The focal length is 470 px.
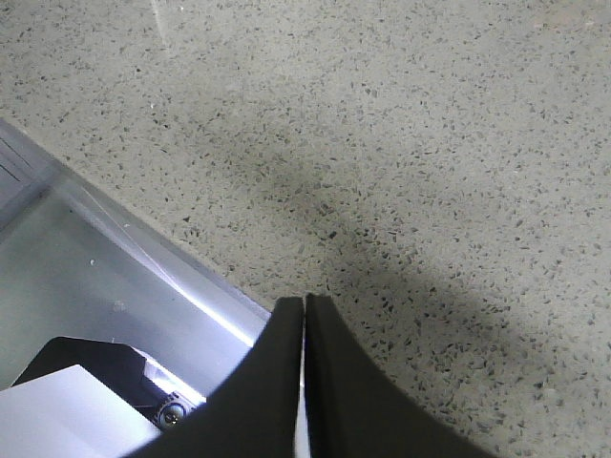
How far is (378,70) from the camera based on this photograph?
0.245 m

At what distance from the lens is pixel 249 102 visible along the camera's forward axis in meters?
0.237

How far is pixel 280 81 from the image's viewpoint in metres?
0.243

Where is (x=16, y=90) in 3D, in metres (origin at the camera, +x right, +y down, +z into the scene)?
(-0.145, -0.065, 0.240)

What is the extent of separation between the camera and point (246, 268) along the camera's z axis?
200mm

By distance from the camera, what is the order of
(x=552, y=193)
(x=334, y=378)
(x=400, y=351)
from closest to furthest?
(x=334, y=378), (x=400, y=351), (x=552, y=193)

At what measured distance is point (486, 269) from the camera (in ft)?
0.656

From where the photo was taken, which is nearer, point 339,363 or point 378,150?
point 339,363

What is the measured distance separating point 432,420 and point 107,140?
0.208 meters

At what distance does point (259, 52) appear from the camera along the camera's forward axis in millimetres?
250

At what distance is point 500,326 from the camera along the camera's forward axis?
7.50 inches

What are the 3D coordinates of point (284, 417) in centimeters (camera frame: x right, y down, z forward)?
(-0.3, 2.7, 6.5)

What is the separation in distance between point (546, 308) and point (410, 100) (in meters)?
0.115

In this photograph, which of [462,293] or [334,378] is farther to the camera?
[462,293]

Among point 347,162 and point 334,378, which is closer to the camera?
point 334,378

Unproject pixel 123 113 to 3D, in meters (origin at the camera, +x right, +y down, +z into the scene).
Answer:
(-0.089, -0.052, 0.235)

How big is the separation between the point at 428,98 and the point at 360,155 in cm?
4.8

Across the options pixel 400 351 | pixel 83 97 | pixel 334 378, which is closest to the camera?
pixel 334 378

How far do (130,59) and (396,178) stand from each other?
15.2 centimetres

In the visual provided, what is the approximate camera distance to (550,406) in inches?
7.07

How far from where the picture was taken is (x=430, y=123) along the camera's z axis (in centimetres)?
23.2

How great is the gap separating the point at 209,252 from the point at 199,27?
0.131 m

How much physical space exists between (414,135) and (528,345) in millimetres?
105
